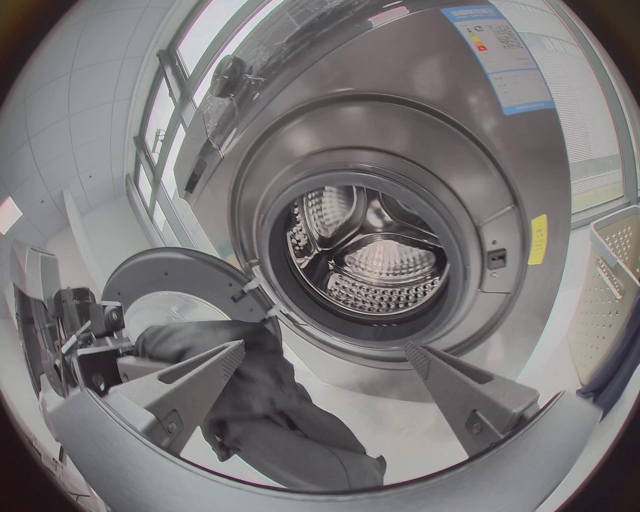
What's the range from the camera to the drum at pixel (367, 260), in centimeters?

Roughly 55.9 centimeters.

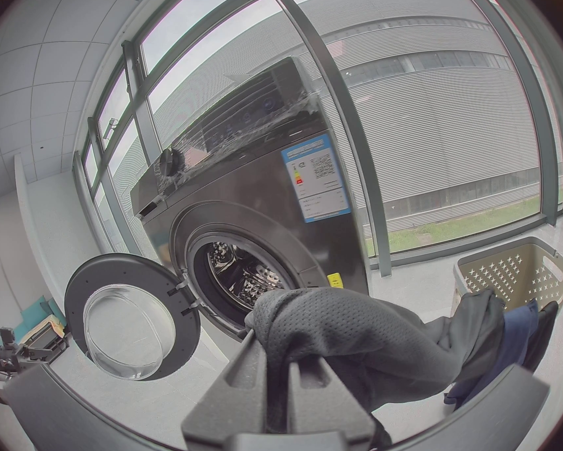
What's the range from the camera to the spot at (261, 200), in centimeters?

Roughly 26.7 centimeters.

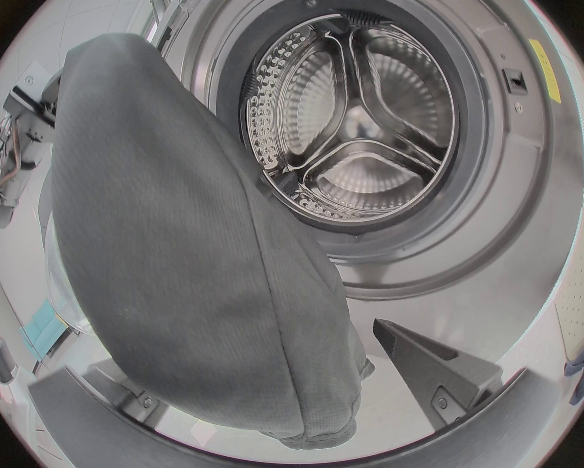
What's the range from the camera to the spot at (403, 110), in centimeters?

Roughly 27.7 centimeters.

